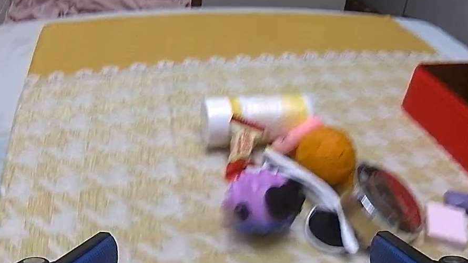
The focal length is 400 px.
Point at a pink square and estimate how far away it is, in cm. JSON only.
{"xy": [445, 222], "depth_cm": 32.0}
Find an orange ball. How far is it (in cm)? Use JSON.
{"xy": [325, 150], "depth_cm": 32.6}
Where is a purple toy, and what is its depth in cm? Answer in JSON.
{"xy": [264, 200], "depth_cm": 27.4}
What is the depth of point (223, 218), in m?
0.315
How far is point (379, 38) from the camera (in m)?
0.671
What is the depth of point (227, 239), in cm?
29.8
